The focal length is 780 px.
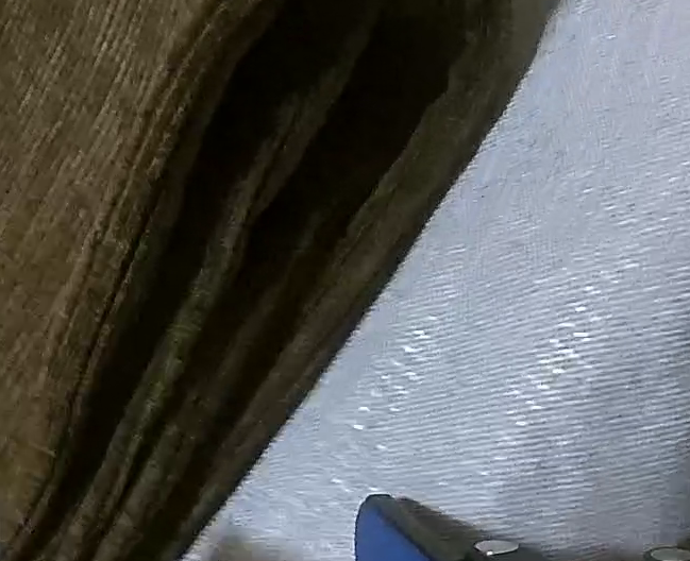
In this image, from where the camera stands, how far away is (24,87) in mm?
274

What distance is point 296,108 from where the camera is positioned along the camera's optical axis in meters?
0.16

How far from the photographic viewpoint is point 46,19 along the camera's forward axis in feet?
0.87

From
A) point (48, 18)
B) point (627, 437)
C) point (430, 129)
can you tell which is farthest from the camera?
point (48, 18)

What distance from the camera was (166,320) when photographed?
0.17 metres

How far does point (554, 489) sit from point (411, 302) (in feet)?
0.18

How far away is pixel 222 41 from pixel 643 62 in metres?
0.09

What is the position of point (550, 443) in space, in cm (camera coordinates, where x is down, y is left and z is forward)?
(3.1, -4.2, 15.2)

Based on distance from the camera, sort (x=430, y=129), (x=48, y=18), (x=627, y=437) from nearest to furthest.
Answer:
1. (x=627, y=437)
2. (x=430, y=129)
3. (x=48, y=18)

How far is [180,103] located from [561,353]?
0.09m

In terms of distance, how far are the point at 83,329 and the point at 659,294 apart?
0.392ft

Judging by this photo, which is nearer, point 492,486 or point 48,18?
point 492,486

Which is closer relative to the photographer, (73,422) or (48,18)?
(73,422)

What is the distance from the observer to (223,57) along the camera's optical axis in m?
0.14

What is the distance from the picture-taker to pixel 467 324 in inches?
6.70

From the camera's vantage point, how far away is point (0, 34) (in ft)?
0.94

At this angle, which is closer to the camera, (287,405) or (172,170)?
(172,170)

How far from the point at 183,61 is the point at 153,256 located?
0.04 meters

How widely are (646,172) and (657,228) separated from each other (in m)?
0.01

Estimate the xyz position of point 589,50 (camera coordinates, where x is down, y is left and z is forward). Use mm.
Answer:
(-52, -57, 170)

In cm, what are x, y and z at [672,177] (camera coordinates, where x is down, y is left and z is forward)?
(-2.1, -6.7, 15.1)

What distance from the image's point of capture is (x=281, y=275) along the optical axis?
0.590ft

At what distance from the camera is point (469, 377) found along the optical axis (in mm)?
166
